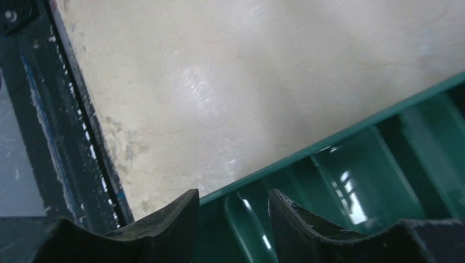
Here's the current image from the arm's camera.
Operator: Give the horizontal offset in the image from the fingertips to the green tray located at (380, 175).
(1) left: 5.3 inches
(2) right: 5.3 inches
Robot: (2)
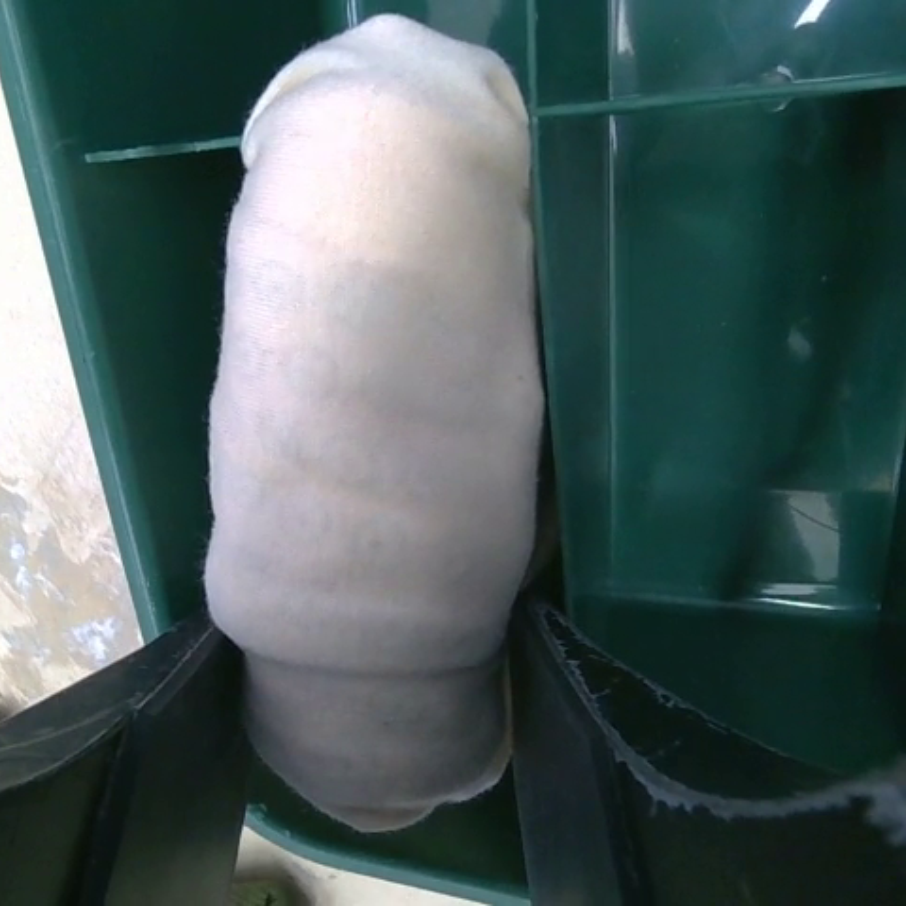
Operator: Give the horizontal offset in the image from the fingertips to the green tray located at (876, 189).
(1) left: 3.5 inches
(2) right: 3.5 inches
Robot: (2)
